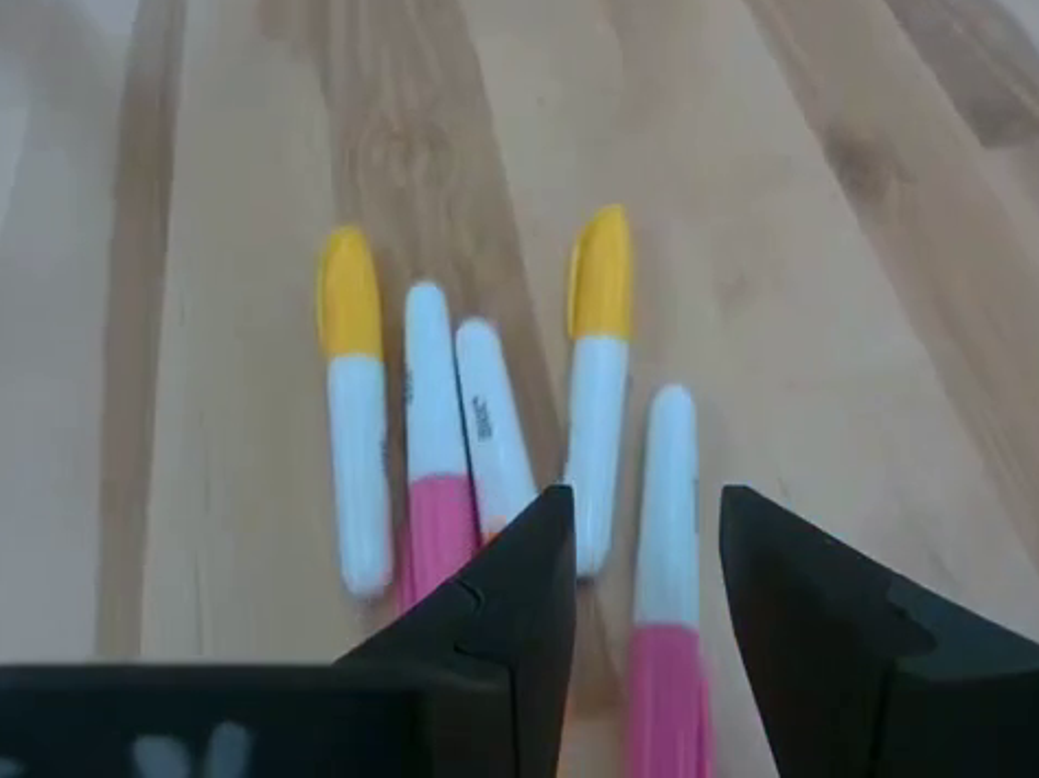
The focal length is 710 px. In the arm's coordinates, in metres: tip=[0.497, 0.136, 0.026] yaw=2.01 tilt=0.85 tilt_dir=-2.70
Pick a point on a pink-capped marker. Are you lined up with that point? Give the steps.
Pink-capped marker: at (671, 724)
Spot straight below the gripper: (635, 559)
Offset right in the image ≈ 0.005 m
Offset up in the image ≈ -0.029 m
Image right, in the arm's axes = (cos(yaw), sin(yaw)) = (cos(2.01), sin(2.01)) = (-0.425, 0.905)
Image up, in the arm's axes = (-sin(yaw), cos(yaw)) = (-0.905, -0.425)
Move = offset right · image right + offset up · image up = 0.005 · (-0.425, 0.905) + (-0.029) · (-0.905, -0.425) = (0.024, 0.017) m
Goal = tip + move = (0.497, 0.136) + (0.024, 0.017) = (0.521, 0.153) m
Length of the move = √(0.024² + 0.017²) = 0.029 m
Lined up (within 0.02 m)? 0.029 ≥ 0.02, so no
